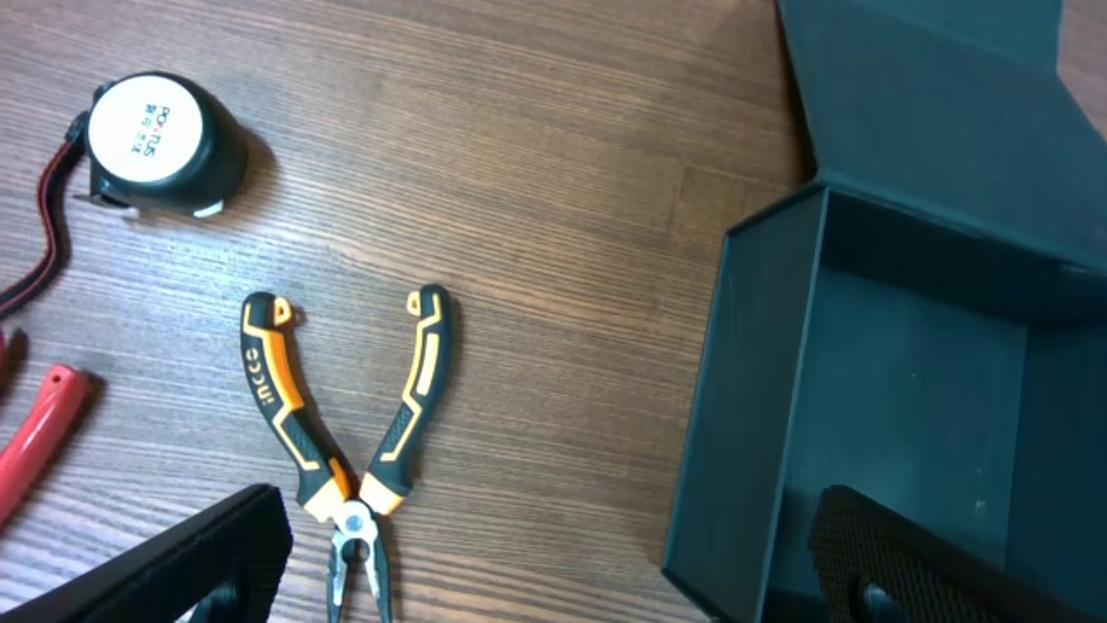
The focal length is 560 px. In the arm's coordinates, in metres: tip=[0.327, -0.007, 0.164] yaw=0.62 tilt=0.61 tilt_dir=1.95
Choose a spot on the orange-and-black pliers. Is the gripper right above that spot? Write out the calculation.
Orange-and-black pliers: at (329, 499)
Going straight down, the gripper lands at: (491, 432)
Error right in the picture ≈ -0.069 m
Error up in the picture ≈ -0.027 m
Picture right, in the arm's axes = (cos(yaw), sin(yaw)) = (cos(0.62), sin(0.62)) = (0.814, 0.581)
Picture up, in the arm's axes = (-sin(yaw), cos(yaw)) = (-0.581, 0.814)
Move = error right × picture right + error up × picture up = -0.069 × (0.814, 0.581) + (-0.027) × (-0.581, 0.814) = (-0.040, -0.062) m
Goal = tip + move = (0.327, -0.007) + (-0.040, -0.062) = (0.287, -0.069) m
Distance to move = √((-0.040)² + (-0.062)²) = 0.074 m
Lined up (within 0.02 m)? 0.074 ≥ 0.02, so no
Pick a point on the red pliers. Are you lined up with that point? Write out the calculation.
Red pliers: at (66, 383)
Going straight down, the gripper lands at: (491, 432)
Error right in the picture ≈ -0.177 m
Error up in the picture ≈ 0.021 m
Picture right, in the arm's axes = (cos(yaw), sin(yaw)) = (cos(0.62), sin(0.62)) = (0.814, 0.581)
Picture up, in the arm's axes = (-sin(yaw), cos(yaw)) = (-0.581, 0.814)
Move = error right × picture right + error up × picture up = -0.177 × (0.814, 0.581) + 0.021 × (-0.581, 0.814) = (-0.156, -0.086) m
Goal = tip + move = (0.327, -0.007) + (-0.156, -0.086) = (0.171, -0.093) m
Distance to move = √((-0.156)² + (-0.086)²) = 0.178 m
Lined up (within 0.02 m)? 0.178 ≥ 0.02, so no
